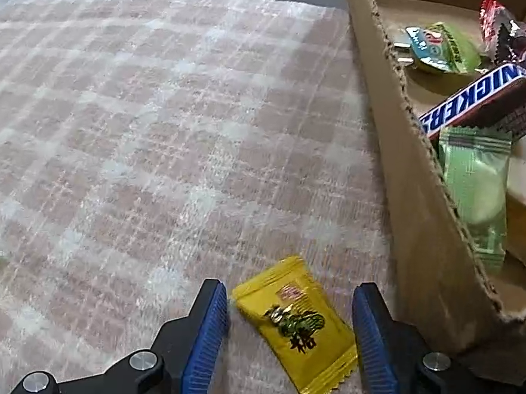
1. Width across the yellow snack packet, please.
2.4 cm
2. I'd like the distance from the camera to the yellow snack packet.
11.8 cm
